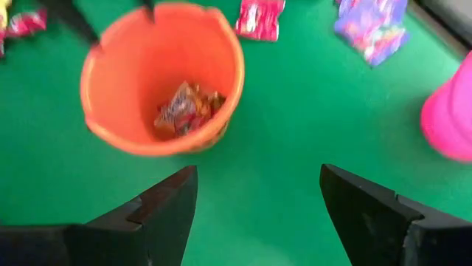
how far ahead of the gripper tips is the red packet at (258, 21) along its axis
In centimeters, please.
34 cm in the pointing direction.
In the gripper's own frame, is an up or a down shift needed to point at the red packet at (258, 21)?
The gripper should go up.
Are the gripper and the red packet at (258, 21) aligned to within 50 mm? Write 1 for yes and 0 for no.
0
